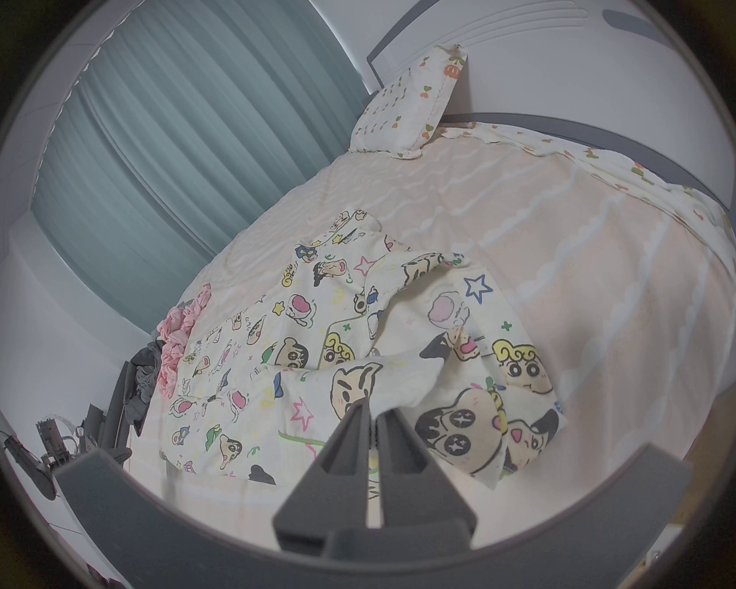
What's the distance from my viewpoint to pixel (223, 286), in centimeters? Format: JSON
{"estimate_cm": 57.5}
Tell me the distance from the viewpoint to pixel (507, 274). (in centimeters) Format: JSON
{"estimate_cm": 16.2}
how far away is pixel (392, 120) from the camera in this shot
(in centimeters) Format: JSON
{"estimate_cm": 49.6}
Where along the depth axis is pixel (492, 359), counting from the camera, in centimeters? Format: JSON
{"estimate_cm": 12.2}
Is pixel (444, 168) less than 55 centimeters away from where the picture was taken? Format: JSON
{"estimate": true}
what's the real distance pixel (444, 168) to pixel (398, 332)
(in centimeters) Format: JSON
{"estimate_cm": 36.7}
